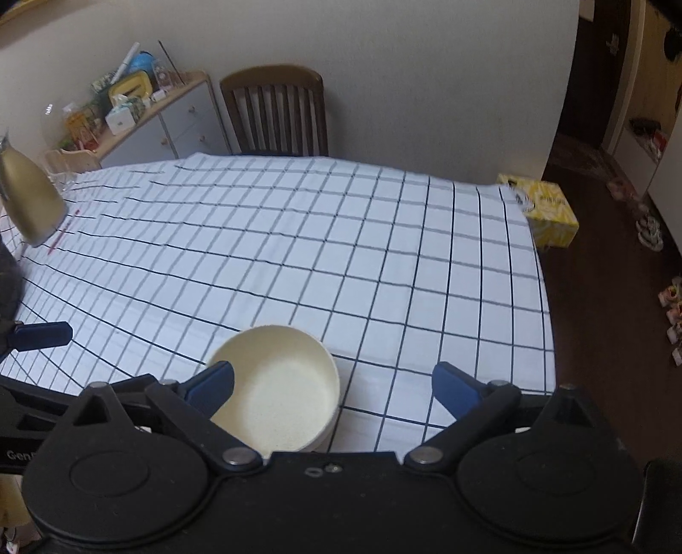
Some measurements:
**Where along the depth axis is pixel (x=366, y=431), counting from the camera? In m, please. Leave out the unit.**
0.257

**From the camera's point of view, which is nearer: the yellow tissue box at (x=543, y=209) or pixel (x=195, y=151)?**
yellow tissue box at (x=543, y=209)

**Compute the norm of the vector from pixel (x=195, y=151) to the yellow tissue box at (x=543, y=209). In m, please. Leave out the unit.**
1.294

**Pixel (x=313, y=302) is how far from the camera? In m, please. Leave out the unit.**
0.342

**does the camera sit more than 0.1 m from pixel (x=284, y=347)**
Yes

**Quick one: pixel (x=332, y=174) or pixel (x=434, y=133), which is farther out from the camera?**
pixel (x=434, y=133)

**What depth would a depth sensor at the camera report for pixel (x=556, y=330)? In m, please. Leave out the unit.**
1.054

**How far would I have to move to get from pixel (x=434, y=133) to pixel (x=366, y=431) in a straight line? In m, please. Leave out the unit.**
1.053

